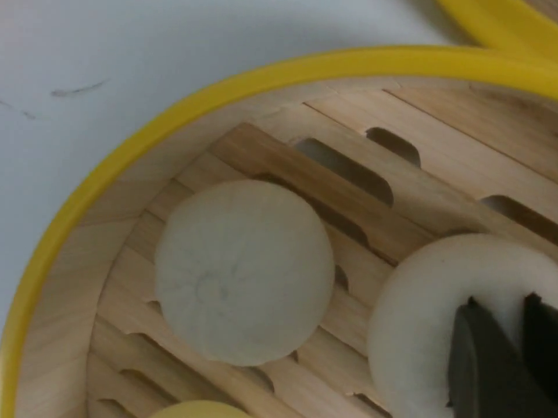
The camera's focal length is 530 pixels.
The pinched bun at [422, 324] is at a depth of 12.8 cm.
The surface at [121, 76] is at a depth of 23.3 cm.
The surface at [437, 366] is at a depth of 12.6 cm.
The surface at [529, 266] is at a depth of 12.7 cm.
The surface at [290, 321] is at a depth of 14.6 cm.
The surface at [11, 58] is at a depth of 25.4 cm.
